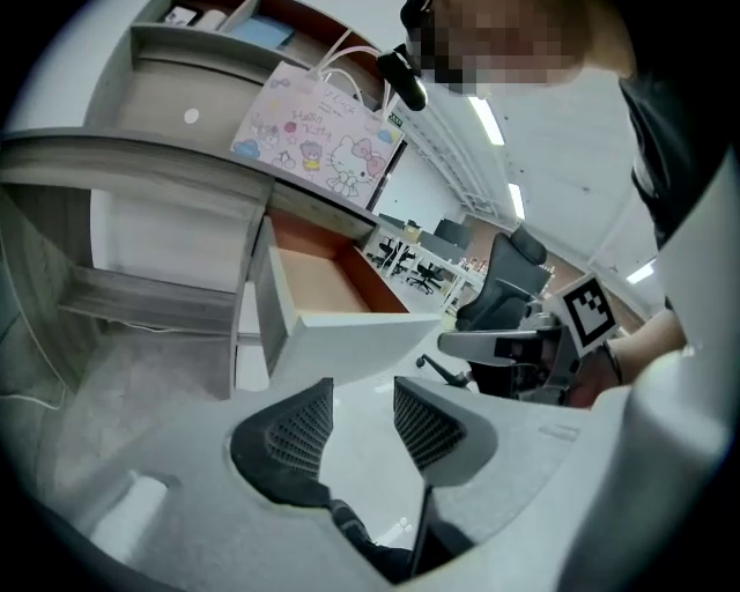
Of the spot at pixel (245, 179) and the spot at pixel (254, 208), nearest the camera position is the spot at pixel (245, 179).
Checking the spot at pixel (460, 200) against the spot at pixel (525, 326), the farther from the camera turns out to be the spot at pixel (460, 200).
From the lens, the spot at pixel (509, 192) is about 282 centimetres away.
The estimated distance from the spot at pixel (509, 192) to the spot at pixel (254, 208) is 462 centimetres.
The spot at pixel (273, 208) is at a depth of 25 centimetres.
